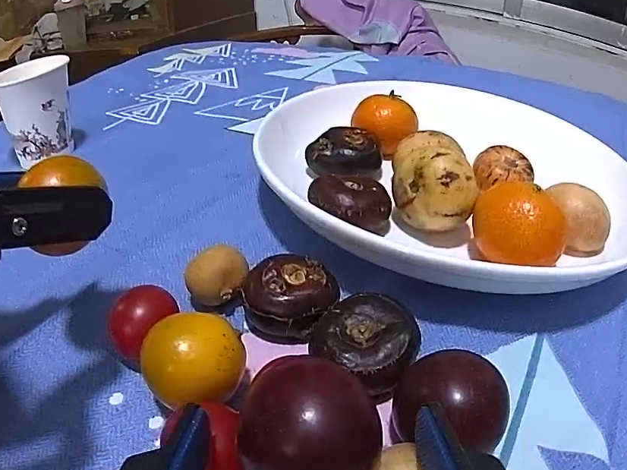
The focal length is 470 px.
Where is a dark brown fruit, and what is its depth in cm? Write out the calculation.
Position in the image: (288, 292)
Endpoints: (257, 333), (313, 259)
Apparent span = √((313 − 257)² + (333 − 259)²) = 93 px
Real span ≈ 4.0 cm
Depth = focal length × real span ÷ apparent span = 470 × 4.0 ÷ 93 = 20.2 cm
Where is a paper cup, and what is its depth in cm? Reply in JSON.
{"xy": [31, 93], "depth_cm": 29.0}
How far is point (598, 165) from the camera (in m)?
0.28
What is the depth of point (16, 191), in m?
0.12
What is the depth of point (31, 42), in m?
1.11
